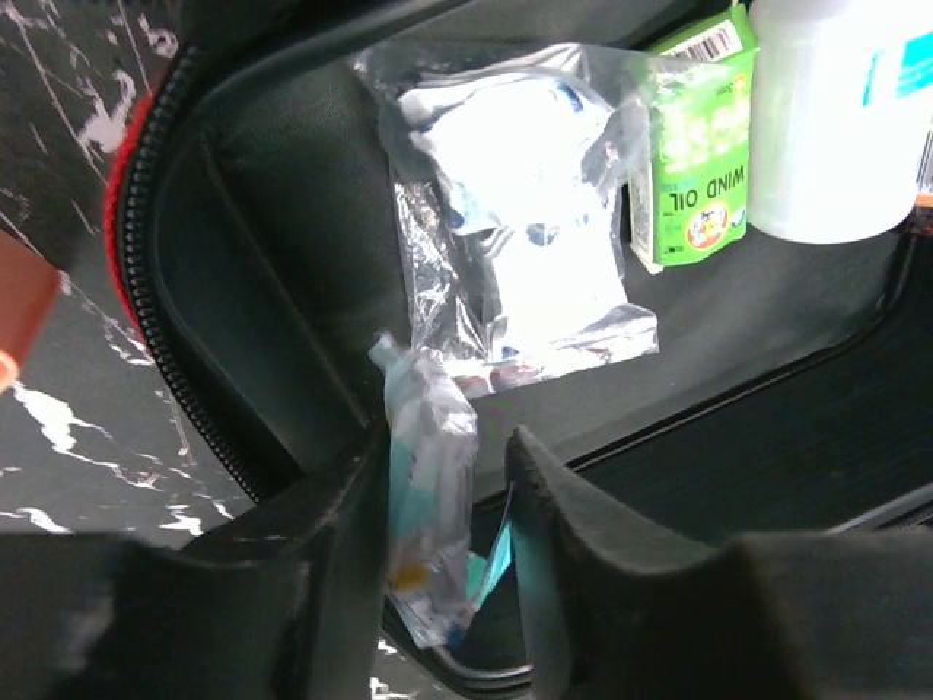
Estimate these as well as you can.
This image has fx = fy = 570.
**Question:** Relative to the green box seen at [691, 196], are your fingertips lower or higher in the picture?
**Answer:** Lower

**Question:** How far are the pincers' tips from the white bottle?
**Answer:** 128 mm

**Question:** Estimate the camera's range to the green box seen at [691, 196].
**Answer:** 161 mm

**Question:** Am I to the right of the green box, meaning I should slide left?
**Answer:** No

